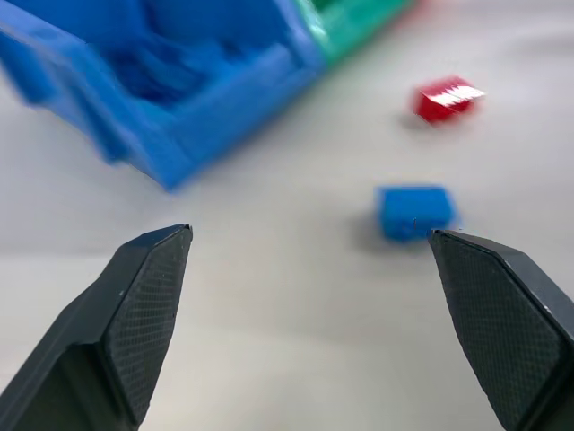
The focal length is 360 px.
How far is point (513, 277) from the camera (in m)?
0.066
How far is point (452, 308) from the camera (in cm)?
9.1
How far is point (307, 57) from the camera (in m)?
0.194
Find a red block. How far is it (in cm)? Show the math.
Position in the image: (449, 98)
Endpoints: (414, 110), (476, 88)
Span in pixels = sqrt((476 - 414)^2 + (110 - 88)^2) = 66 px
Physical span: about 3.9 cm
Depth = focal length * physical span / span in pixels = 360 * 3.9 / 66 = 21.3 cm
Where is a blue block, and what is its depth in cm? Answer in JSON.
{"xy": [166, 81], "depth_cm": 23.0}
